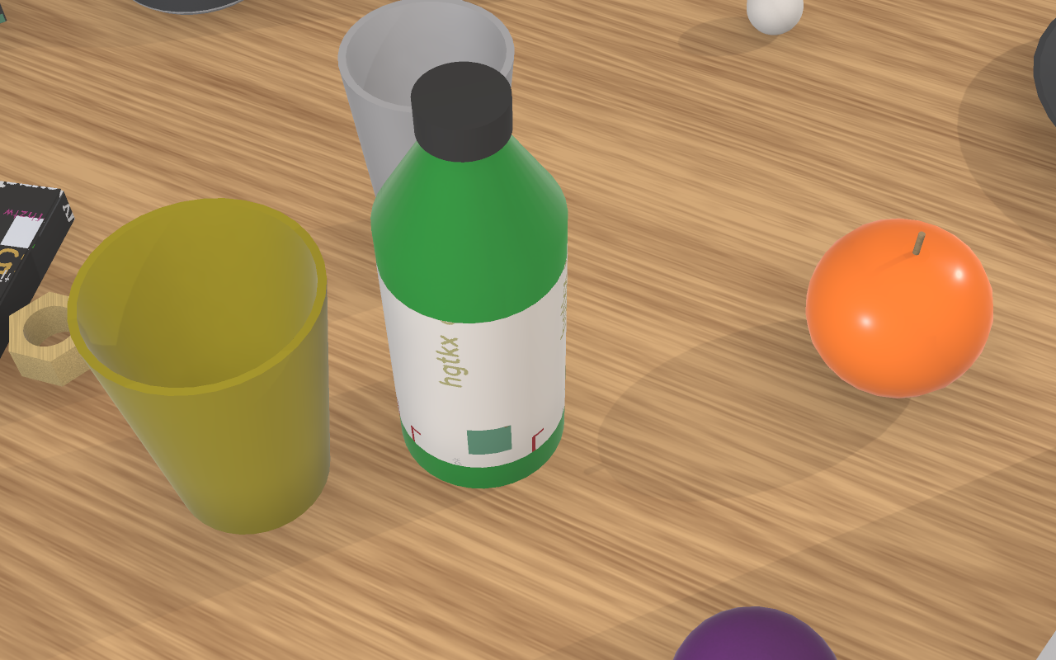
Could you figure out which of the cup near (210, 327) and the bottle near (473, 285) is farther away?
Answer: The cup.
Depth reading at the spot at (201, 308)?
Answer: About 486 mm.
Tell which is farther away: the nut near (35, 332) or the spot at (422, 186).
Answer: The nut near (35, 332).
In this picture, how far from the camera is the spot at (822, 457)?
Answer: About 515 mm.
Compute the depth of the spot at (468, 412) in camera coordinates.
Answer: About 468 mm.
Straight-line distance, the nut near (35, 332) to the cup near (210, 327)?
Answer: About 100 mm.
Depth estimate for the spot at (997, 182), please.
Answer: About 604 mm.
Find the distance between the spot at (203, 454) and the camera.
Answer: About 439 mm.
